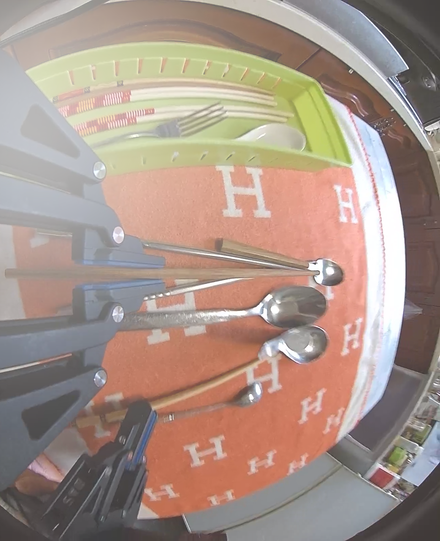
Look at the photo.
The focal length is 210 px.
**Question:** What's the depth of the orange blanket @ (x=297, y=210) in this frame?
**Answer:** 18.3 centimetres

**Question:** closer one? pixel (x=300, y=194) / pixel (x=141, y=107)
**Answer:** Pixel (x=141, y=107)

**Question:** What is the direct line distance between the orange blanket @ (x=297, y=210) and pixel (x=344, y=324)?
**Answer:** 15.6 centimetres

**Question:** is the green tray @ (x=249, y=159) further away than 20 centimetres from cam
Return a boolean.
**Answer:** False

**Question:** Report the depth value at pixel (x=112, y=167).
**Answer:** 11.5 centimetres

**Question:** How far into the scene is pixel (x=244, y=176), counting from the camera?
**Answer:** 16.3 centimetres

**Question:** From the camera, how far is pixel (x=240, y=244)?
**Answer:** 15.9 centimetres

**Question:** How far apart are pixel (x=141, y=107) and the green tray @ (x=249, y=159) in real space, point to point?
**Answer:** 10.3 centimetres

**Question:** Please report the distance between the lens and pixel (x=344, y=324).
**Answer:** 21.7 centimetres

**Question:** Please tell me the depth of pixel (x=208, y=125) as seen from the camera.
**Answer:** 14.6 centimetres

